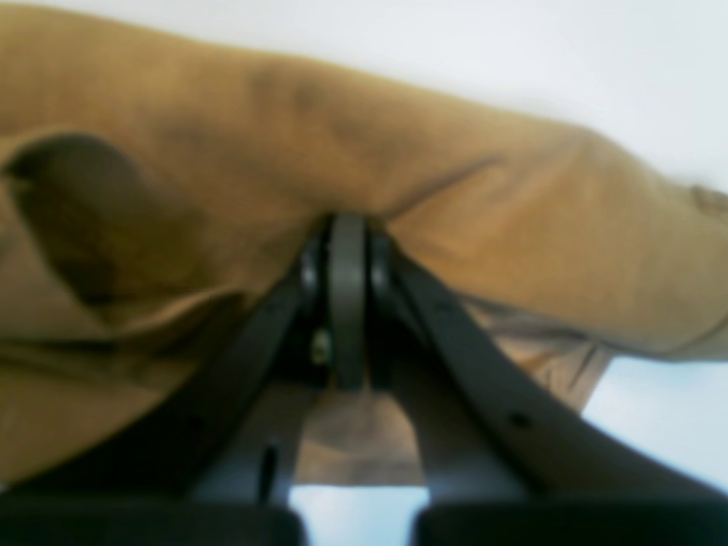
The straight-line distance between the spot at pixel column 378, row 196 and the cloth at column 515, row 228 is 39mm.
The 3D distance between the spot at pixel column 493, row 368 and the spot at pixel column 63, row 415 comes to 124mm.
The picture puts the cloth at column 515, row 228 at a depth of 116mm.
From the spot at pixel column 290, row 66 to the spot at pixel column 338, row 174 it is 29mm.
